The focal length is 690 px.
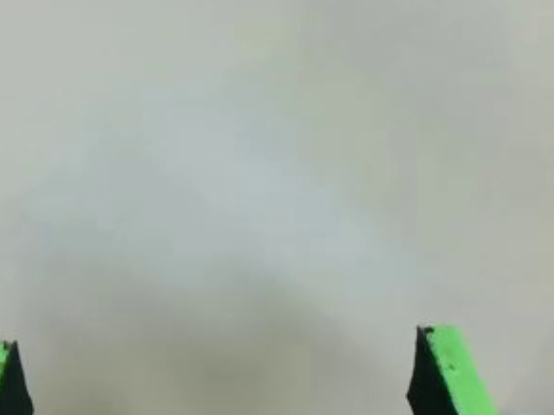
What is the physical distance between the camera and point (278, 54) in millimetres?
266

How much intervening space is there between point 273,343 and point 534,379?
0.123 meters

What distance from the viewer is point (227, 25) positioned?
10.30 inches

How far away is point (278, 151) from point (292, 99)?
0.021 metres

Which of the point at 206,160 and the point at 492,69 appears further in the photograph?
the point at 492,69

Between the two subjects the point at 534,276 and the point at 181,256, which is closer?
the point at 181,256

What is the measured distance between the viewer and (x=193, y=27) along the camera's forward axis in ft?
0.847

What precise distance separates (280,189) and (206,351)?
0.067 meters

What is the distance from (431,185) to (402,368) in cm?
7.5

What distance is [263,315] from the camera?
260 mm

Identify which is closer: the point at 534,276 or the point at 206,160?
the point at 206,160

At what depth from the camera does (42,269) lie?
0.785 feet

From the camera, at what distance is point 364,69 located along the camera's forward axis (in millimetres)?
276

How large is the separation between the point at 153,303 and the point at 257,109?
3.27 inches

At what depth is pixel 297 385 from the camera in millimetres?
262

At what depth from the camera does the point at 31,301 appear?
238mm

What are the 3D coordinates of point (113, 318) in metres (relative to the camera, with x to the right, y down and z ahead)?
(-0.059, 0.041, 0.245)

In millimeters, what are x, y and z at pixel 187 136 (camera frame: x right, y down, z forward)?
(-33, -26, 256)

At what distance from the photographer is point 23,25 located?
0.241 meters

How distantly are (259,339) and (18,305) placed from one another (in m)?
0.091

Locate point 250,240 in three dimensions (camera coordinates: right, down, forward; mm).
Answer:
(-10, 13, 260)
